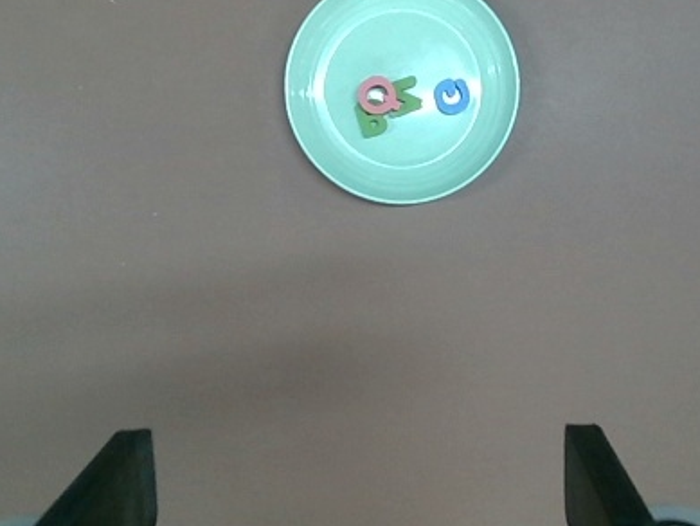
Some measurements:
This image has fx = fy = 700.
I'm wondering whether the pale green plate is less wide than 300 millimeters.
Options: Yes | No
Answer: Yes
